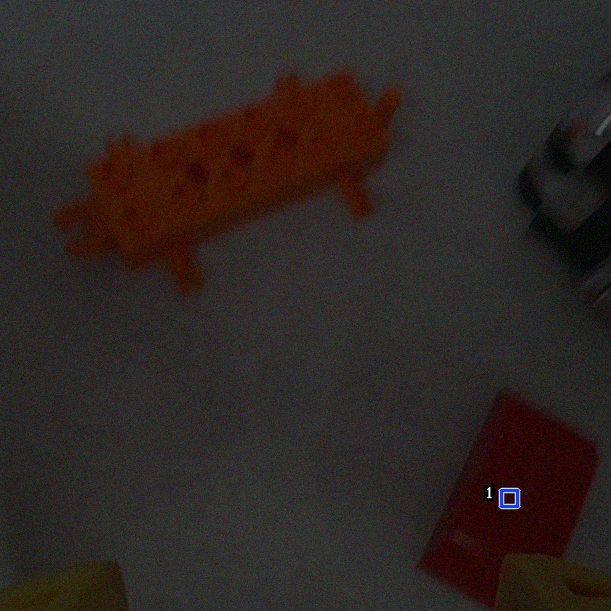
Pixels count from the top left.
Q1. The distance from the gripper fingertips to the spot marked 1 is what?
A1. approx. 12.0 centimeters

